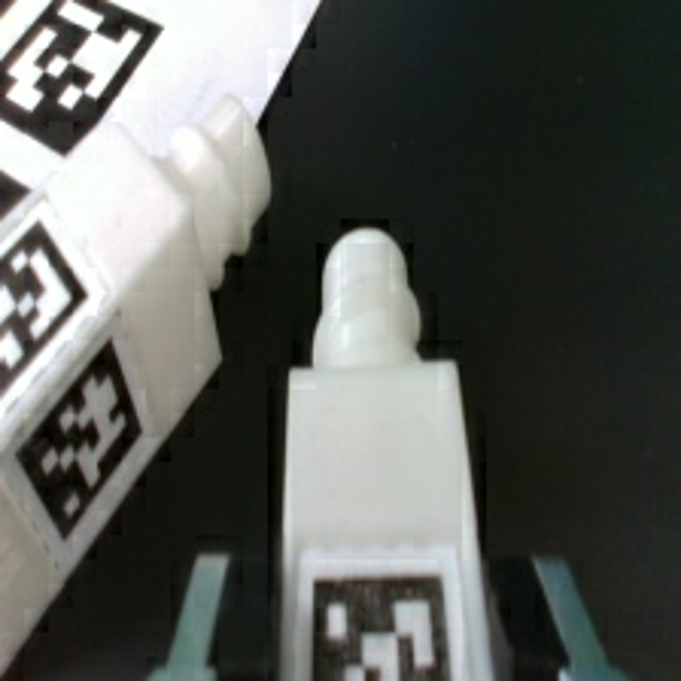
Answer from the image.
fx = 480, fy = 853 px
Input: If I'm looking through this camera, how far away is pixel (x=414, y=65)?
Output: 173mm.
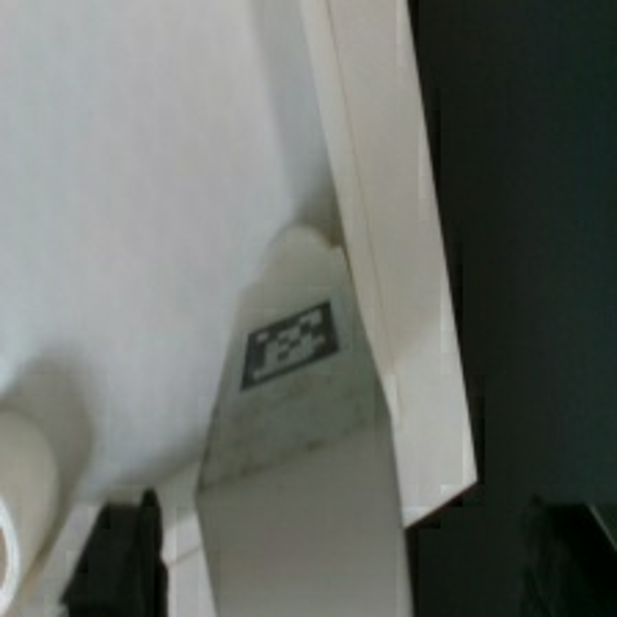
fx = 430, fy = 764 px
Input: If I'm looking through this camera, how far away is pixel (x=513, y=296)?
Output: 165mm.
